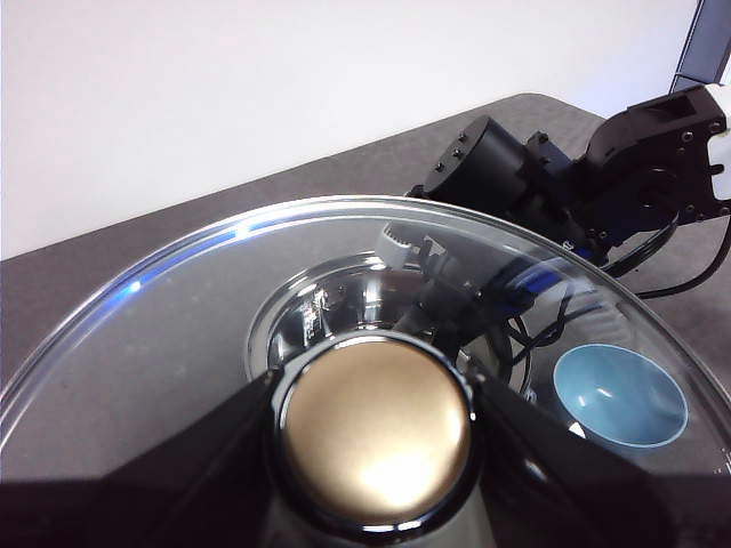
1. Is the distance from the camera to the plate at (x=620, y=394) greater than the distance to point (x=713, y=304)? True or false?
False.
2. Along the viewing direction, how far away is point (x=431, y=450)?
3.9 in.
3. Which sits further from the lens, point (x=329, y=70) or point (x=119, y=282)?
Point (x=329, y=70).
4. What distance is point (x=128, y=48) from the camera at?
27.7 in.
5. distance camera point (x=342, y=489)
3.7 in.
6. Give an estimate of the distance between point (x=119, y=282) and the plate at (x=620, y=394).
17.1 in.
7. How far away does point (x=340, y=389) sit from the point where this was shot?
4.2 in.
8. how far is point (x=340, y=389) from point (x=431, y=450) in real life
0.8 in.
